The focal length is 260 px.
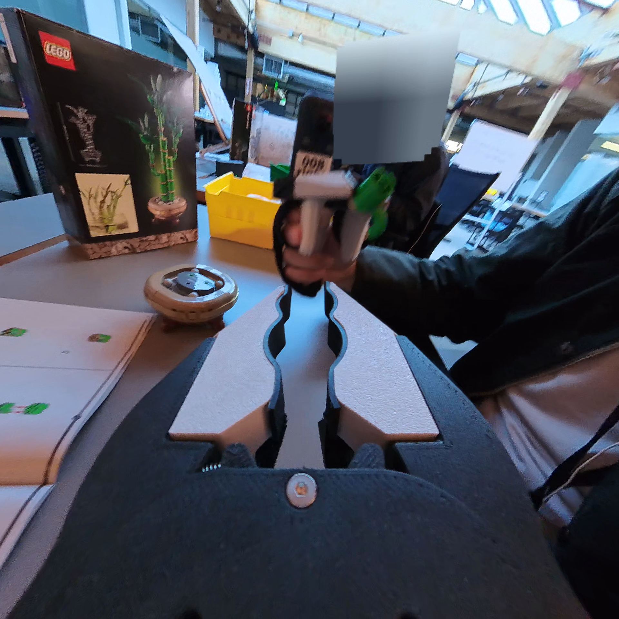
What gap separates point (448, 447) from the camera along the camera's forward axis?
61mm

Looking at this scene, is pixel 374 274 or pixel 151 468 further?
pixel 374 274

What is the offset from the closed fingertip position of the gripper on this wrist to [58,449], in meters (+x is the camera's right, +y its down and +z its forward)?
(-0.171, 0.110, 0.025)

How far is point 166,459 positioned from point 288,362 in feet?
0.836

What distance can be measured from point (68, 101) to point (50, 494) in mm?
401

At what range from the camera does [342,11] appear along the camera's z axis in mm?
4237

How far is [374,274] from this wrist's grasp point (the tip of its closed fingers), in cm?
25.7

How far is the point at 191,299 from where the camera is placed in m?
0.282

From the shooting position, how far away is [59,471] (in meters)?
0.178

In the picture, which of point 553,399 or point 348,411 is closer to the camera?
point 348,411

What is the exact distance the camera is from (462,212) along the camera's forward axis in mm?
1105

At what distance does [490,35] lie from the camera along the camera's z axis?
418.3cm

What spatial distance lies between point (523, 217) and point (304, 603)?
5.657 m

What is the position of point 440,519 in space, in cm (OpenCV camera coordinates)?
(2.3, 3.7, 4.6)

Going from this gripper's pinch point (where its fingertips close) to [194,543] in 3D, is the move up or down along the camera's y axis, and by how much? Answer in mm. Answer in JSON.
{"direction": "down", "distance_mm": 54}

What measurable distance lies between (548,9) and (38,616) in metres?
7.054

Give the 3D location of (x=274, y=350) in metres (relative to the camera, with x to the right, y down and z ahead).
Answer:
(-0.014, 0.017, 0.105)

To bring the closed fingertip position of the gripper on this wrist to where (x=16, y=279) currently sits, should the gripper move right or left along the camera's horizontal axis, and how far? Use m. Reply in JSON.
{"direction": "left", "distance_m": 0.364}

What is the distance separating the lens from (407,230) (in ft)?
3.697

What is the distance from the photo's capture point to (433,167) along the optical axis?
100.3 centimetres

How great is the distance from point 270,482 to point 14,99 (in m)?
2.578

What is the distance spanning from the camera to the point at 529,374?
30.0 centimetres

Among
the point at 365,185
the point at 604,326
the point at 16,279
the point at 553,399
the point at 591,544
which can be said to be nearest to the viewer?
the point at 365,185

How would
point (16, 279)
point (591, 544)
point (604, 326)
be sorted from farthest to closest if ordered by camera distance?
1. point (16, 279)
2. point (604, 326)
3. point (591, 544)

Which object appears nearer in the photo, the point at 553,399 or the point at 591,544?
the point at 591,544

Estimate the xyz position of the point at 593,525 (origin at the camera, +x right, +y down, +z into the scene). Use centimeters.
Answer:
(21.8, 16.6, 19.9)

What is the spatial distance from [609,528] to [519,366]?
156 mm
